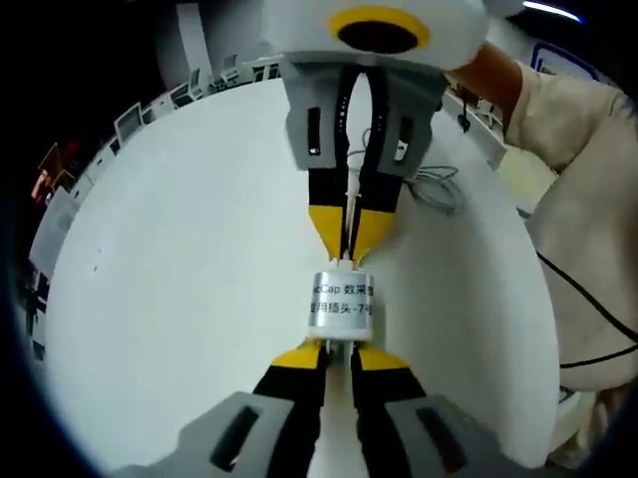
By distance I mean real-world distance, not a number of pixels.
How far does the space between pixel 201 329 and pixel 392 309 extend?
14.8 cm

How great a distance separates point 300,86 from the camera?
7.7 cm

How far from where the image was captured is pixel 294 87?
0.254ft

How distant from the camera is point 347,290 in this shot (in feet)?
0.353

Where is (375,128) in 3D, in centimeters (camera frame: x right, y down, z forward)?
(2.2, -6.2, 9.8)

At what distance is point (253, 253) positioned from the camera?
0.553ft

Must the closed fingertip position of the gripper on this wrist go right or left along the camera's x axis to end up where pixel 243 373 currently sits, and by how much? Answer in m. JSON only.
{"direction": "left", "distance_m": 0.061}

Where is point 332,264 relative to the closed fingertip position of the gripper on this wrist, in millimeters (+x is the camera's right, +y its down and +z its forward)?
(1, -37, 36)

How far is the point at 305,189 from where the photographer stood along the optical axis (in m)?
0.205

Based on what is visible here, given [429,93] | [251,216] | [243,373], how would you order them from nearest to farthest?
[429,93], [243,373], [251,216]

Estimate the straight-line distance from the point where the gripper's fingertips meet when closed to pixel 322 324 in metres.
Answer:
0.029

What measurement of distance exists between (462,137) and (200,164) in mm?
417

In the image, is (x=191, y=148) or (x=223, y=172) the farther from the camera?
(x=191, y=148)

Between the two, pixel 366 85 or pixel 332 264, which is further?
pixel 366 85

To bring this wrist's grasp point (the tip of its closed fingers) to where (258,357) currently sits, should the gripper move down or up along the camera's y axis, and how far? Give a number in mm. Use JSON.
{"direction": "down", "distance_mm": 26}

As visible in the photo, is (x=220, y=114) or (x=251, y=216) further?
(x=220, y=114)

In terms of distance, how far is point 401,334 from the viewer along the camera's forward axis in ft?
0.426

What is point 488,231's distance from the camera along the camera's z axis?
16.9cm

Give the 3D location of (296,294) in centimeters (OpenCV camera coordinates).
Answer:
(-2.7, 3.5, 14.9)

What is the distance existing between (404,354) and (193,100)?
336.1cm

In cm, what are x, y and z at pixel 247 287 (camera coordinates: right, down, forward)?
(-6.8, 3.2, 15.3)

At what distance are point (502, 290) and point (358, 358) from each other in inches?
5.71

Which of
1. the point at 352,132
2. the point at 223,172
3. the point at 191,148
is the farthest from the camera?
the point at 191,148

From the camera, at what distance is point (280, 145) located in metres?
0.256

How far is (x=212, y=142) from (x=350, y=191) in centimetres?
27.7

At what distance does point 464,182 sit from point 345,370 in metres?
0.230

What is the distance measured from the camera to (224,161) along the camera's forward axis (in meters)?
0.249
